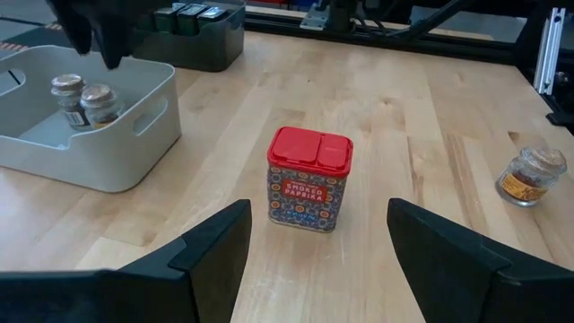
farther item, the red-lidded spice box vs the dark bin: The dark bin.
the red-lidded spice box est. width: 6 centimetres.
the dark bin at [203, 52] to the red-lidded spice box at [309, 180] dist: 34 centimetres.
